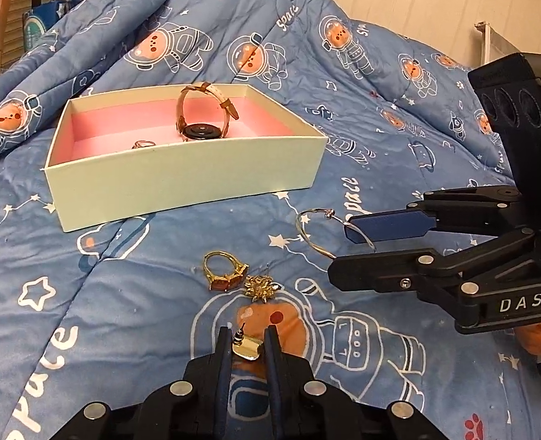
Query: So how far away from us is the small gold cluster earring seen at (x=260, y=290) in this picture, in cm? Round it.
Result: It's 15 centimeters away.
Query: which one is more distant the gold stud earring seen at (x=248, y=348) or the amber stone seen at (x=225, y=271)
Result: The more distant is the amber stone.
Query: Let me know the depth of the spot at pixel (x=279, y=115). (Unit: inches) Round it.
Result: About 10 inches from the camera.
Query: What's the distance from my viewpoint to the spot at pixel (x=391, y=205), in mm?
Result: That's 254 millimeters.
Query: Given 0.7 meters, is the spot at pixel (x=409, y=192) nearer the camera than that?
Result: Yes
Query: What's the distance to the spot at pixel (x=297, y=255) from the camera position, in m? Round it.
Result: About 0.18 meters.
